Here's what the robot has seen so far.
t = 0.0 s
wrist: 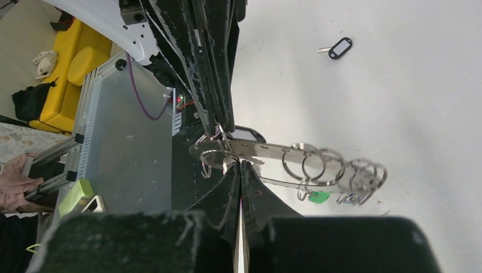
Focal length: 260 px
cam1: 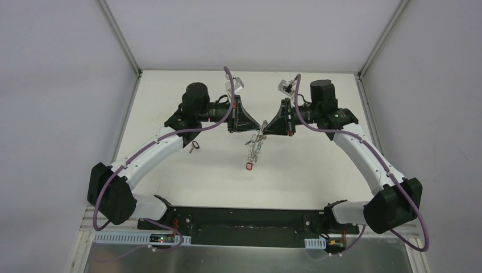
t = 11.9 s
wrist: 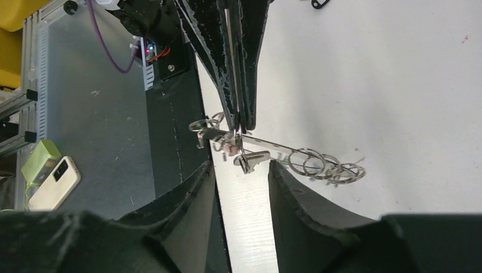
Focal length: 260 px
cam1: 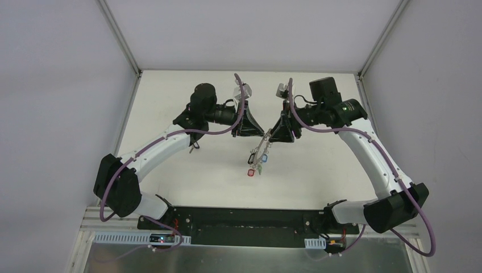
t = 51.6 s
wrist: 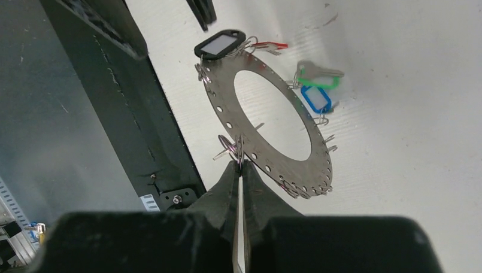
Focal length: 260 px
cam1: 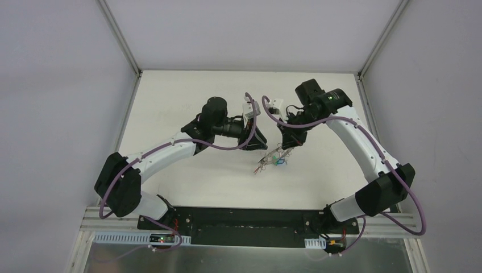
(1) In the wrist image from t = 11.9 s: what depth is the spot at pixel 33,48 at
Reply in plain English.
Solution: 77.4 centimeters or so.
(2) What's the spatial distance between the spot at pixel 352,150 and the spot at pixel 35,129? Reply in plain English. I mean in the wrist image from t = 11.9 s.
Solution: My estimate is 78.4 centimeters.
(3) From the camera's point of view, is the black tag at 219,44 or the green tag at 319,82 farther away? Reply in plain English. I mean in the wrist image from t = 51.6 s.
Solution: The green tag is further away.
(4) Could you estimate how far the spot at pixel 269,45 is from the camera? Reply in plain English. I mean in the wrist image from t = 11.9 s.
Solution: I'd estimate 46.3 centimeters.
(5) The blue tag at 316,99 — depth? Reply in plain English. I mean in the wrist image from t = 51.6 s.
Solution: Estimated at 30.8 centimeters.
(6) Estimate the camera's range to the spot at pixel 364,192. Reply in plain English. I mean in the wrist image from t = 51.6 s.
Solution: About 32.8 centimeters.
